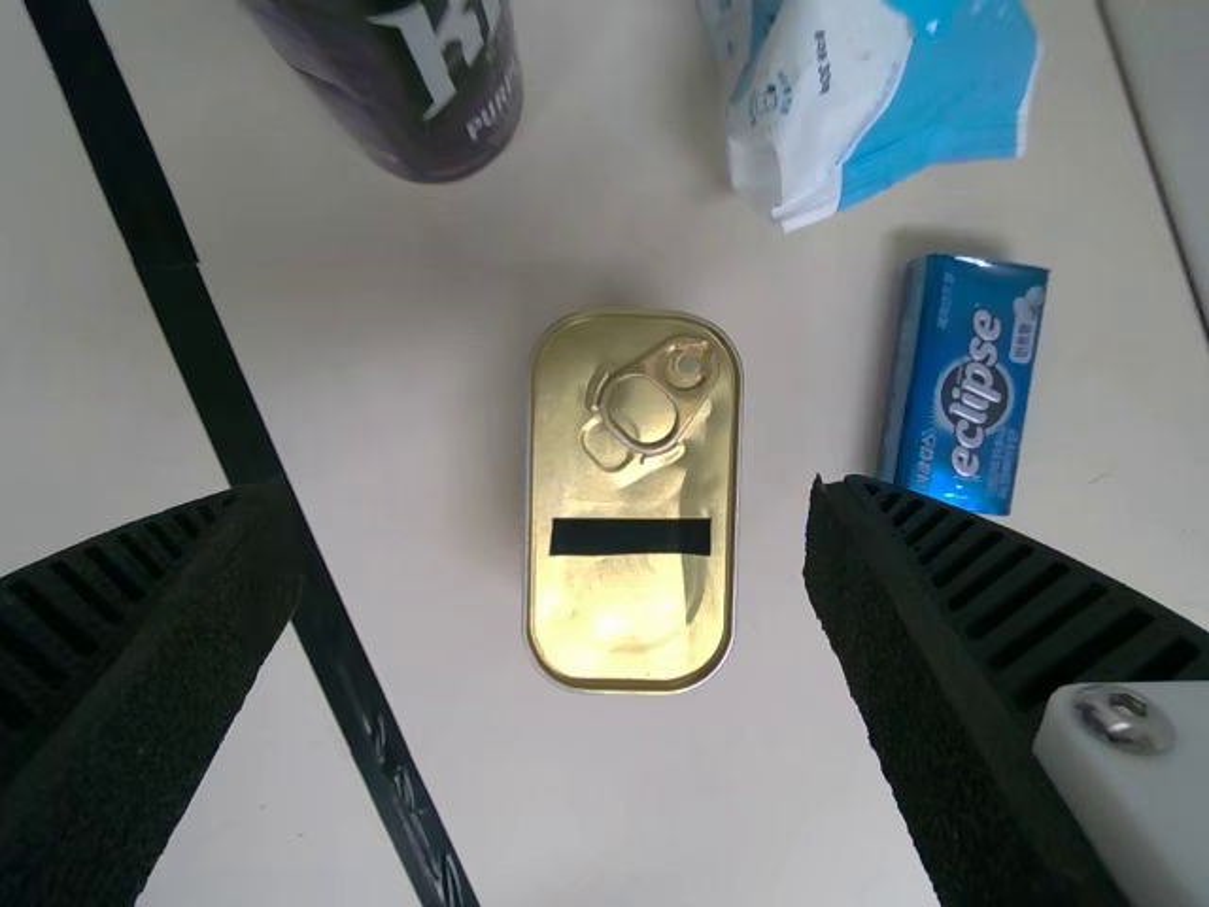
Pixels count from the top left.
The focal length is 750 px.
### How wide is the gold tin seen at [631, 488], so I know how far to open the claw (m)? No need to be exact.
0.05 m.

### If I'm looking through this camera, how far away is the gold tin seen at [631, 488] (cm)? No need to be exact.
18 cm.

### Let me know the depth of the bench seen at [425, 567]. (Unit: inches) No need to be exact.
10 in.

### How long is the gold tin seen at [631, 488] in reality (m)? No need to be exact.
0.10 m.

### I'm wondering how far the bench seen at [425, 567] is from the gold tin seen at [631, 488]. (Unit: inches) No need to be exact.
4 in.

